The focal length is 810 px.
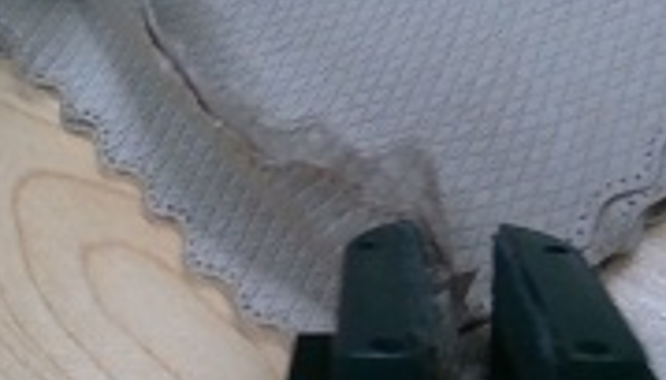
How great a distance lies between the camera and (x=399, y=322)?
76 mm

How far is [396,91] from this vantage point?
0.406 ft

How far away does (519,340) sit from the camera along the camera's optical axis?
82mm

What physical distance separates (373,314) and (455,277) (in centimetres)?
2.5

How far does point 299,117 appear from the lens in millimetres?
125

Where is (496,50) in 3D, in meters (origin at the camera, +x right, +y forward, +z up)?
(0.025, 0.122, 0.021)

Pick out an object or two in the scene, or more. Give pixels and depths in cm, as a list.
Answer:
- cloth (496, 27): 12.5 cm

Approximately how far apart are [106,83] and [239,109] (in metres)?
0.04

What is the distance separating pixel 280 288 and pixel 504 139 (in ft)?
0.12

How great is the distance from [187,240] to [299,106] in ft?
0.09

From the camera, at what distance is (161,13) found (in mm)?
151

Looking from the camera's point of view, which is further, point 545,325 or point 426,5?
point 426,5

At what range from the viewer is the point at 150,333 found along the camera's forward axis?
12.6 cm

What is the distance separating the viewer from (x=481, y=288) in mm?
100

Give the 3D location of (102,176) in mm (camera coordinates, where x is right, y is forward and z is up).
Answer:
(-40, 145, 2)

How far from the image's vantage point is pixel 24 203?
0.14m

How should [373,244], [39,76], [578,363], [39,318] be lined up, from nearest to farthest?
[578,363] → [373,244] → [39,318] → [39,76]
